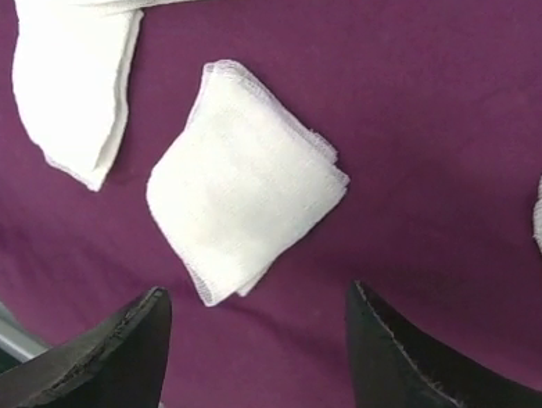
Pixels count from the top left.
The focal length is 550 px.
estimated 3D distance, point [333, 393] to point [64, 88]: 14 cm
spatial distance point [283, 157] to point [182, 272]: 7 cm
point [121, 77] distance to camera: 18 cm
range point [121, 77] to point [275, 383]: 12 cm
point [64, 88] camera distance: 19 cm
